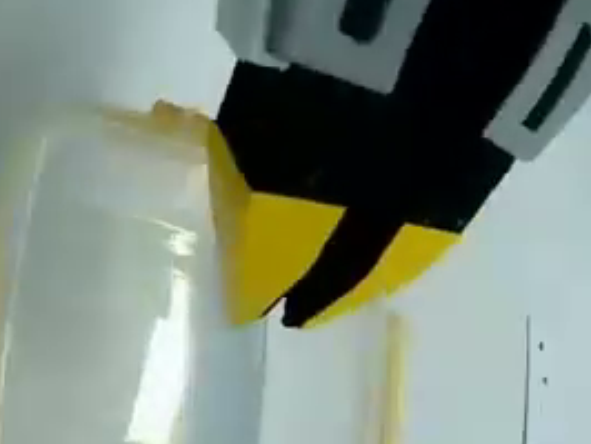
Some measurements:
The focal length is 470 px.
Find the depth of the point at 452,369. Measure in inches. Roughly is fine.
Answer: It's roughly 13 inches from the lens.
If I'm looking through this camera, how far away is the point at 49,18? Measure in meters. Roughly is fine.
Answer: That's 0.20 meters.
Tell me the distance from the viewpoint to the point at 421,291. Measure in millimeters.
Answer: 315 millimeters, roughly.
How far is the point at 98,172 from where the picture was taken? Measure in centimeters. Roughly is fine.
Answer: Roughly 20 centimeters from the viewpoint.
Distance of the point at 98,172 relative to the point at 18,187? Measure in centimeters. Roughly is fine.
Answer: Estimated: 4 centimeters.
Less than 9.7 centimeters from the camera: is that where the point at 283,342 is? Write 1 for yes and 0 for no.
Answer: 0
